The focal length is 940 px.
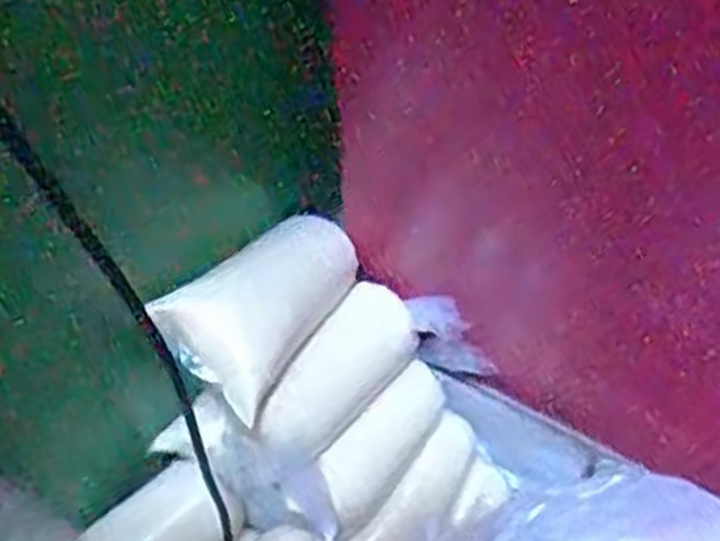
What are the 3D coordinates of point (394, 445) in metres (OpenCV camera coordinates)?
(0.023, 0.120, 0.644)

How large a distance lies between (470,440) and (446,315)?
0.420 ft

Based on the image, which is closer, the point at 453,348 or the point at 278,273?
the point at 278,273

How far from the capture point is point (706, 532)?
482mm

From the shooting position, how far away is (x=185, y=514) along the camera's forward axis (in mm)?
588

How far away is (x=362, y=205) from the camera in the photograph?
60.4 centimetres

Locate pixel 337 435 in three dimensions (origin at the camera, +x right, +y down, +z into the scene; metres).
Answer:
(-0.014, 0.105, 0.601)

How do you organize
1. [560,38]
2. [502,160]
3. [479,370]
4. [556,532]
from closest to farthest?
1. [556,532]
2. [560,38]
3. [502,160]
4. [479,370]

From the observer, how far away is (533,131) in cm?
58.1

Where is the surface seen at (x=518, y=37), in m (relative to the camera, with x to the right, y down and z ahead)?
(0.090, -0.132, 0.532)

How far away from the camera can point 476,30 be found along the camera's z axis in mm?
524

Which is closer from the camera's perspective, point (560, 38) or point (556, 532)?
point (556, 532)

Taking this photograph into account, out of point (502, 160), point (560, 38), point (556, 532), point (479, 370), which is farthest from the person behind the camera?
point (479, 370)

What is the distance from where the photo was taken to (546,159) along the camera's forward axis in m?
0.591

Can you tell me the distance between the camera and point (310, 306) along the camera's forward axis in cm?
58.6

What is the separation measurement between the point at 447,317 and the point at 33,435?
0.872 ft

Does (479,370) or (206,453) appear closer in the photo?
(206,453)

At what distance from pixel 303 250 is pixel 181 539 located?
7.60 inches

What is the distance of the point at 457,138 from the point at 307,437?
8.11 inches

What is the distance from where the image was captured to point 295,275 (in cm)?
58.1

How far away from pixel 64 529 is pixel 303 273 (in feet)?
0.704

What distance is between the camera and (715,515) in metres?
0.491

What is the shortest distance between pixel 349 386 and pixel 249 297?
99 mm
